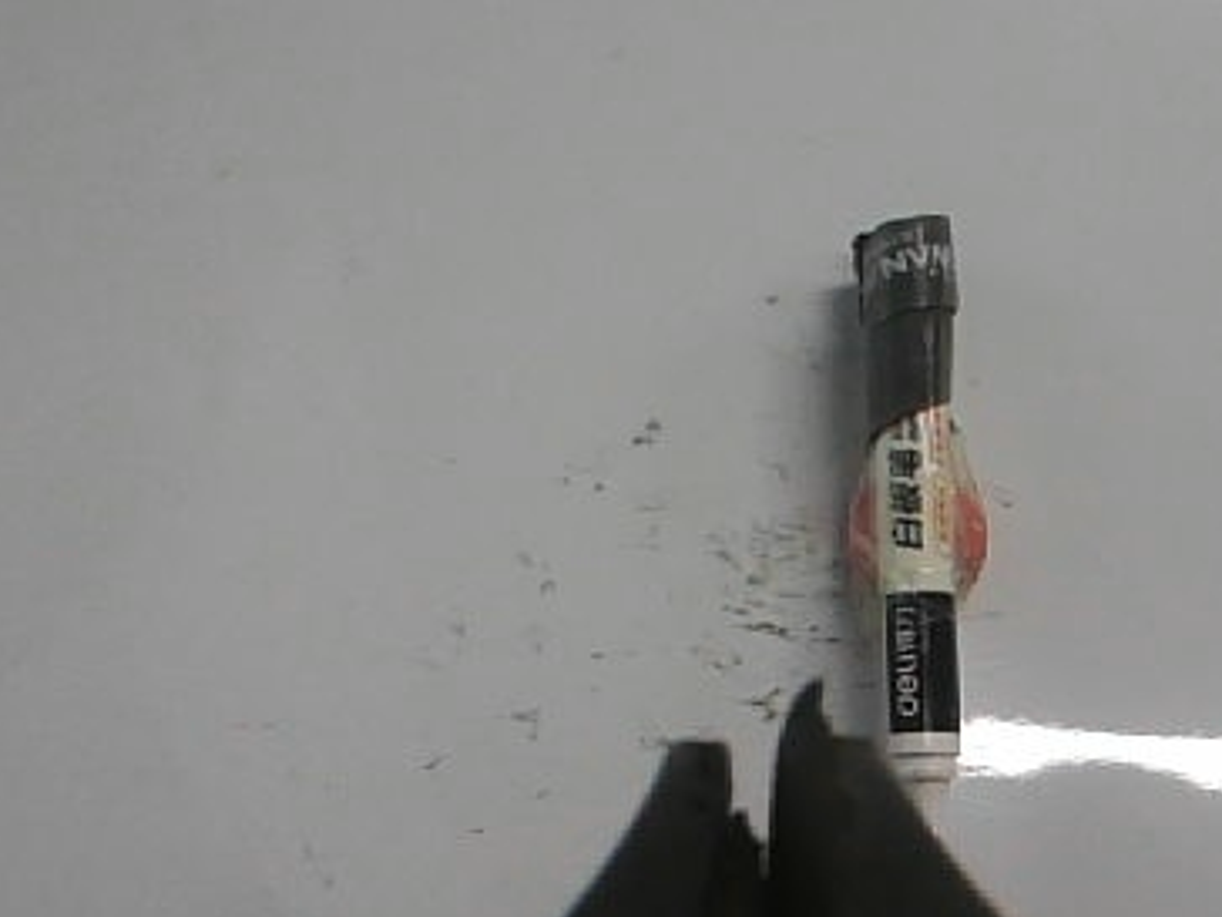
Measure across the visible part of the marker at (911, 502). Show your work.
Actual span ≈ 2.7 cm
Opposite edges: (851, 502), (981, 502)
Span in the image = 981 − 851 = 130 px
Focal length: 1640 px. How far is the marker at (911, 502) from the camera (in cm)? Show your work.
Depth = focal length × actual span / span in the image = 1640 × 2.7 / 130 = 34.1 cm
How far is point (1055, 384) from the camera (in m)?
0.36
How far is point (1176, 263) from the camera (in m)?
0.37
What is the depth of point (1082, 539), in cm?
35.7
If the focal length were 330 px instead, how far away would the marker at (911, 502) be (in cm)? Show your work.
Depth = focal length × actual span / span in the image = 330 × 2.7 / 130 = 6.9 cm
